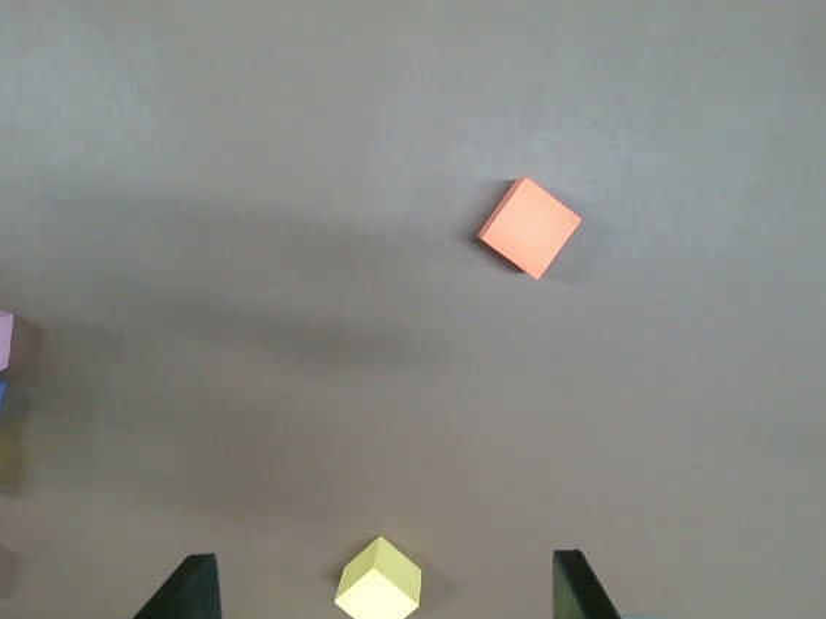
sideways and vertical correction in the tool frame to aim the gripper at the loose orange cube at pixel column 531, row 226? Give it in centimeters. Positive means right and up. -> 10.3, 12.9
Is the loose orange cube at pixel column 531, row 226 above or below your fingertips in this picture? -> above
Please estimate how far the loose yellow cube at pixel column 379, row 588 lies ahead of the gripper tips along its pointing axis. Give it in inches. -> 14.9
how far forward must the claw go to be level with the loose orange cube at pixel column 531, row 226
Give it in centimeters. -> 32.3
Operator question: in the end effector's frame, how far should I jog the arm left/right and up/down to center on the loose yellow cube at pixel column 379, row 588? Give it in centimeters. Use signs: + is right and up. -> -3.1, -22.0
